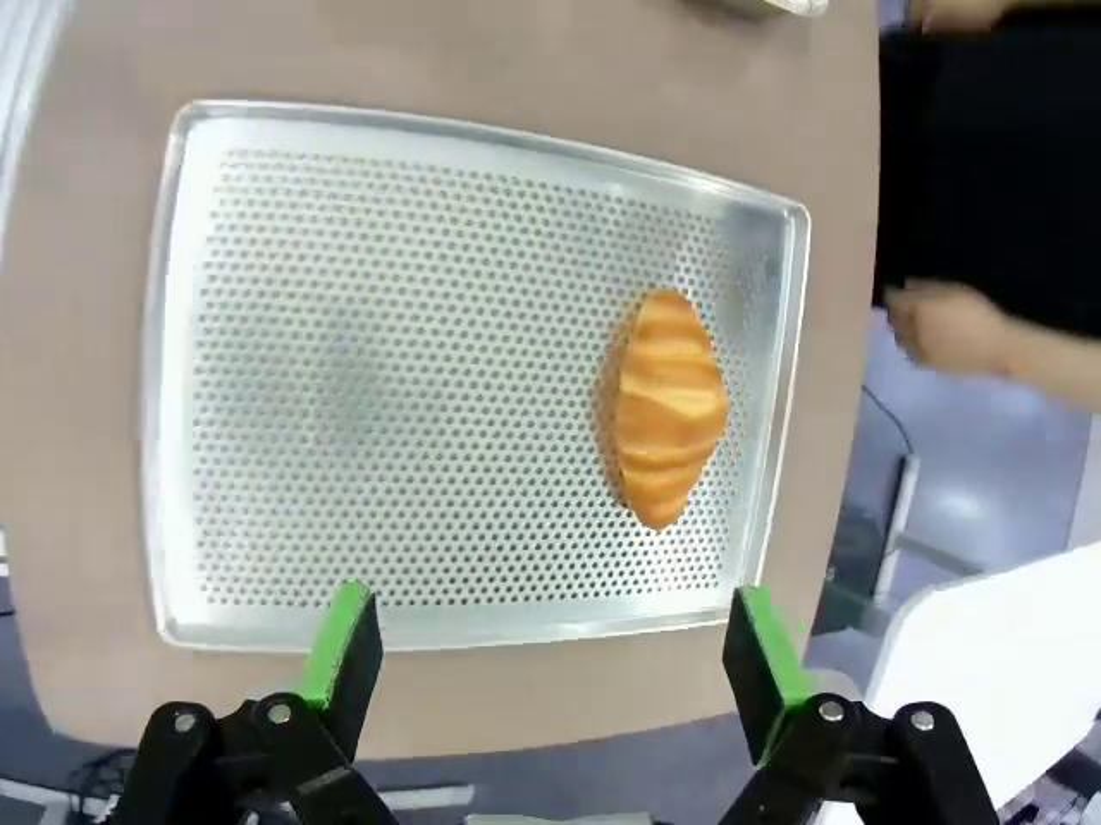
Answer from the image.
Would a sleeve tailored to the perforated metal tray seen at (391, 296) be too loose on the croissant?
yes
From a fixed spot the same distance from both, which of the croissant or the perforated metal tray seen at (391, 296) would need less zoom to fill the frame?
the perforated metal tray
